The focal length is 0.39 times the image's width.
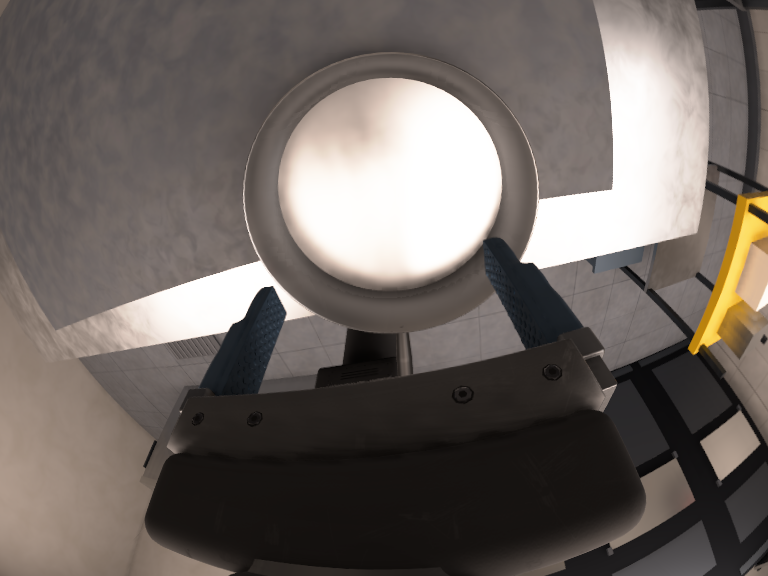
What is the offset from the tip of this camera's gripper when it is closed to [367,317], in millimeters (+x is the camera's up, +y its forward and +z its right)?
(-39, 193, -16)

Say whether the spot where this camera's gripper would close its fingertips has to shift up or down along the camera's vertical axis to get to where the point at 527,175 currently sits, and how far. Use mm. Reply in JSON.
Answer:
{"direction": "up", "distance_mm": 102}

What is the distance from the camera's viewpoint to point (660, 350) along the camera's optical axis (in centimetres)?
186.6

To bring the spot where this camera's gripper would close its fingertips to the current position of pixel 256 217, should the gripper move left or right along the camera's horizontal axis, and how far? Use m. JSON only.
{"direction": "left", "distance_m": 0.123}

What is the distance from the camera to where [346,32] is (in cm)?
22.0

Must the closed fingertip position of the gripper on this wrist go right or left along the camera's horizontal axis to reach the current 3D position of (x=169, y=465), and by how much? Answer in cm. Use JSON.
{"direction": "left", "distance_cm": 5.2}

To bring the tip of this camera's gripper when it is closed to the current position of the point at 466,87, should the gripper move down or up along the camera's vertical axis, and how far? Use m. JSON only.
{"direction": "up", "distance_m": 0.172}

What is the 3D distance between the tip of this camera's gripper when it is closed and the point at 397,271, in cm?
21.5

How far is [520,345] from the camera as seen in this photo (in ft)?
5.646

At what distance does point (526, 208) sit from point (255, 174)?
0.265m

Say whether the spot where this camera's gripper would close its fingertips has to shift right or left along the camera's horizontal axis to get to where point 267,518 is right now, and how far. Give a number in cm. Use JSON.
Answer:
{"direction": "left", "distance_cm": 1.9}

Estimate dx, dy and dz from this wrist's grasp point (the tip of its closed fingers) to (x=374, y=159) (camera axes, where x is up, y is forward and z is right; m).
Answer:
(0.129, 0.140, -0.007)

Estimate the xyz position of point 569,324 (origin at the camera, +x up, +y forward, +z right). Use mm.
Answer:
(-11, 82, 58)

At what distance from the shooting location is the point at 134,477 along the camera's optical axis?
2135 mm

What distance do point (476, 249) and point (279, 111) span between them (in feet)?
0.865

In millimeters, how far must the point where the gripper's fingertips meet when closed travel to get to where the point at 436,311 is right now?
202

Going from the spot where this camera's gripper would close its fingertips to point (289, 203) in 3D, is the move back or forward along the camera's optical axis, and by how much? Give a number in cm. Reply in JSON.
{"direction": "forward", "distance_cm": 16.5}

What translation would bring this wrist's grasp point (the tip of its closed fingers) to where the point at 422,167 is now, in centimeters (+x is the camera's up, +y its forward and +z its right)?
(12.2, 14.5, 4.4)

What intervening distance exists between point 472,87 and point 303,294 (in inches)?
10.50

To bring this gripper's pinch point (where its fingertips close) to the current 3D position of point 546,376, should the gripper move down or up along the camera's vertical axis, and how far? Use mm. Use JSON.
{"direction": "down", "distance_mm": 24}
